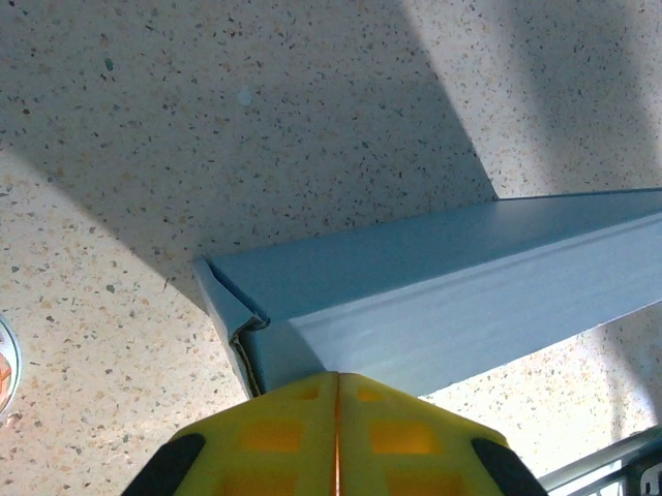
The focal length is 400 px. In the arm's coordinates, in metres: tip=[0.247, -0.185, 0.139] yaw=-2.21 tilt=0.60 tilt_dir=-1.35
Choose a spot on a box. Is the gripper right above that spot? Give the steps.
Box: pixel (419, 304)
Where the gripper would land: (237, 304)
Error right in the picture ≈ 0.023 m
Error up in the picture ≈ 0.020 m
Picture right, in the arm's axes = (cos(yaw), sin(yaw)) = (cos(-2.21), sin(-2.21)) = (-0.597, -0.803)
Picture up, in the arm's axes = (-sin(yaw), cos(yaw)) = (0.803, -0.597)
Move = error right × picture right + error up × picture up = 0.023 × (-0.597, -0.803) + 0.020 × (0.803, -0.597) = (0.002, -0.030) m
Goal = tip + move = (0.247, -0.185) + (0.002, -0.030) = (0.249, -0.215) m
Distance to move = √(0.002² + (-0.030)²) = 0.030 m
Lined up (within 0.02 m)? 0.030 ≥ 0.02, so no
